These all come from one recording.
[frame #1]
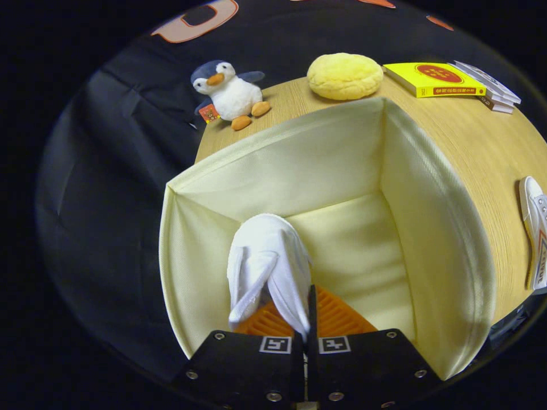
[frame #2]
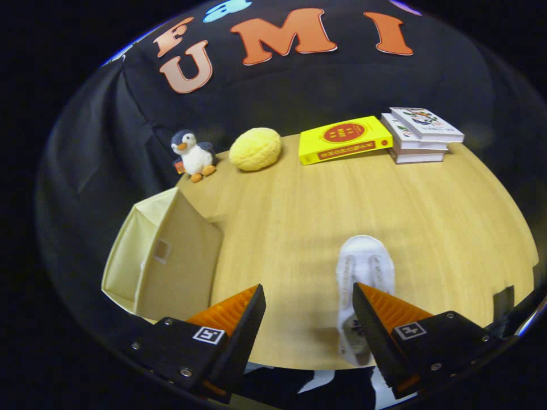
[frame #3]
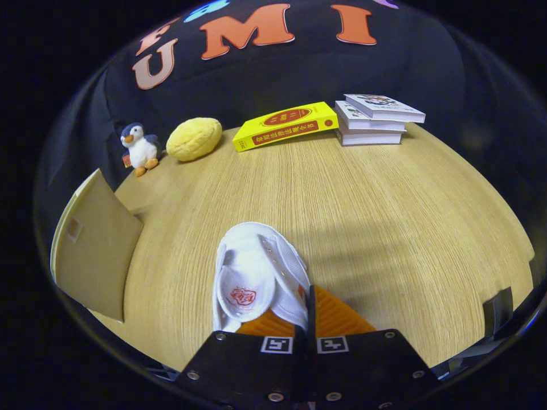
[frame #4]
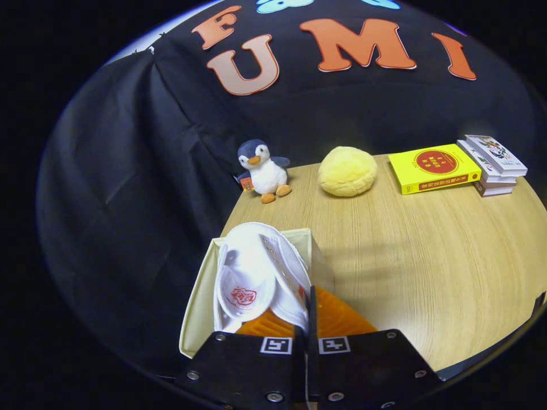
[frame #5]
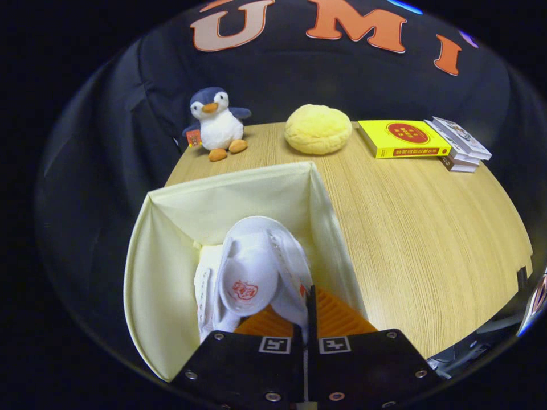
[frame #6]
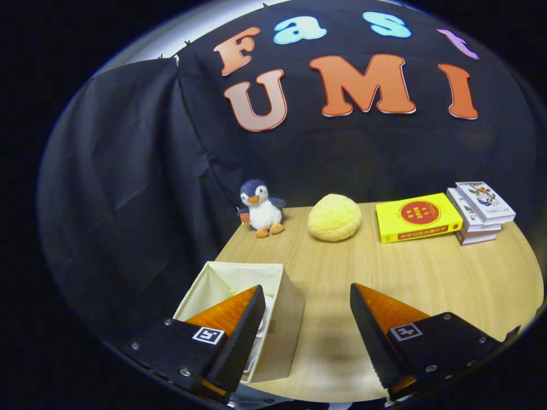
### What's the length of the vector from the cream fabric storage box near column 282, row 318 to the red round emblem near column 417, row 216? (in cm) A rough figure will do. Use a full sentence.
The cream fabric storage box near column 282, row 318 and the red round emblem near column 417, row 216 sit about 50cm from each other.

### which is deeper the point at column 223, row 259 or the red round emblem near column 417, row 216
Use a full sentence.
For the point at column 223, row 259 versus the red round emblem near column 417, row 216, the deeper object is the point at column 223, row 259.

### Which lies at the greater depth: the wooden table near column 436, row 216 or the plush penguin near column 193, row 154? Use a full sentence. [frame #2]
Measured from the camera, the farther of the wooden table near column 436, row 216 and the plush penguin near column 193, row 154 is the plush penguin.

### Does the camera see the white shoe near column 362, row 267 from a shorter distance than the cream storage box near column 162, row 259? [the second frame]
yes

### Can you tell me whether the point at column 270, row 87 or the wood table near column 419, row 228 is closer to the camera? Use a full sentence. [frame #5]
The nearer to the camera, of the point at column 270, row 87 and the wood table near column 419, row 228, is the wood table near column 419, row 228.

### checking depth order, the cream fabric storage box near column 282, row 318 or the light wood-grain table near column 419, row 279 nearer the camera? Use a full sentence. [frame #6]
In the depth comparison of the cream fabric storage box near column 282, row 318 and the light wood-grain table near column 419, row 279, the closer one is the cream fabric storage box.

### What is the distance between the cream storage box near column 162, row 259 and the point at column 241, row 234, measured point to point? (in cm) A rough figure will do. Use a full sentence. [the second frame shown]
In the real scene, the cream storage box near column 162, row 259 and the point at column 241, row 234 are separated by 21cm, point to point.

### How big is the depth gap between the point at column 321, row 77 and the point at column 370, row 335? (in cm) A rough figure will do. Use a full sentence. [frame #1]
From the camera, the point at column 321, row 77 is more distant than the point at column 370, row 335 by 22cm.

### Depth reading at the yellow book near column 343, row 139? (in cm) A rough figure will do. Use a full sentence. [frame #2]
The distance from the camera to the yellow book near column 343, row 139 is 46cm.

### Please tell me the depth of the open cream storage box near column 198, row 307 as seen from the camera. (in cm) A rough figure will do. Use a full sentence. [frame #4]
The camera is separated from the open cream storage box near column 198, row 307 by 22cm.

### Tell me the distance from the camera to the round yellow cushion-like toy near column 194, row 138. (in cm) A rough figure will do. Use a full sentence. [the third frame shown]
By my estimate, the round yellow cushion-like toy near column 194, row 138 is 44cm from the camera.

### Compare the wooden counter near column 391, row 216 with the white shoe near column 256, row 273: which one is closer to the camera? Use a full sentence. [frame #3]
Depth-wise, of the wooden counter near column 391, row 216 and the white shoe near column 256, row 273, the nearer is the white shoe.

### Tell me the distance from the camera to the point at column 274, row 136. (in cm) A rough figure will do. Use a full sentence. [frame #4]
The distance from the camera to the point at column 274, row 136 is 78cm.

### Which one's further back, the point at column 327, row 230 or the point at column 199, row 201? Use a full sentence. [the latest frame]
Of the point at column 327, row 230 and the point at column 199, row 201, the more remote from the camera is the point at column 199, row 201.

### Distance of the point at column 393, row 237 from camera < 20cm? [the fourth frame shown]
no

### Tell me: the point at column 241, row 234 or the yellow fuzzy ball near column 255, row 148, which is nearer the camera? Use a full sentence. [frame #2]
When the point at column 241, row 234 and the yellow fuzzy ball near column 255, row 148 are compared by distance to the camera, the closer is the point at column 241, row 234.

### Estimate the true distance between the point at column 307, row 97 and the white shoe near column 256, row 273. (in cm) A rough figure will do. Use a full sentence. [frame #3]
In the real scene, the point at column 307, row 97 and the white shoe near column 256, row 273 are separated by 68cm, point to point.

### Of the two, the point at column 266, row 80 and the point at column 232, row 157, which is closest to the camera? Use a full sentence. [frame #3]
Checking the point at column 266, row 80 against the point at column 232, row 157, the one with less depth is the point at column 232, row 157.

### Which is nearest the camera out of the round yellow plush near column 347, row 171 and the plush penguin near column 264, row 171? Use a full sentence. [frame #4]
Of the plush penguin near column 264, row 171 and the round yellow plush near column 347, row 171, the one nearer the lens is the round yellow plush.

